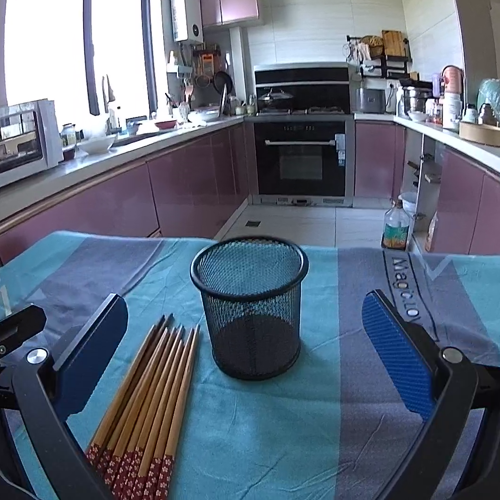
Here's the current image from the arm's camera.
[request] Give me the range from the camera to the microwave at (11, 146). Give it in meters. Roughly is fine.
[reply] It's about 0.67 m away.
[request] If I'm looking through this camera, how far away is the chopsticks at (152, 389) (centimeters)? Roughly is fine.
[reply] Its depth is about 20 cm.
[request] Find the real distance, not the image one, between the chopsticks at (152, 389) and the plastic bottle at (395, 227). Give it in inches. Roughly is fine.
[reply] Looks like 66 in.
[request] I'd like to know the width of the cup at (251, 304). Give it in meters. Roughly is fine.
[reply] The cup at (251, 304): about 0.07 m.
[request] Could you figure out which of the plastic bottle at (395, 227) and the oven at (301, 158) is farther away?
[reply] The oven is farther.
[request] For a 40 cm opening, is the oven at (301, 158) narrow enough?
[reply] Nope
